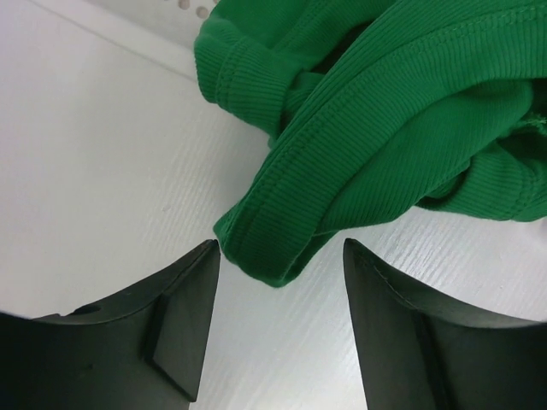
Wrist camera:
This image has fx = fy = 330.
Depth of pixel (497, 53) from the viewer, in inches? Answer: Around 4.2 in.
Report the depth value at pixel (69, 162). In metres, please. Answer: Its depth is about 0.213 m.
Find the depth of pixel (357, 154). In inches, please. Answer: Depth: 4.2 in.
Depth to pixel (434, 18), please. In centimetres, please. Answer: Close to 10.9 cm.
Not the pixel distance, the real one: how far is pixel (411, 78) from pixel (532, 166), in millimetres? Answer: The distance is about 53 mm.
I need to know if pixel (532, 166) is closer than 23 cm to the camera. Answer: Yes.
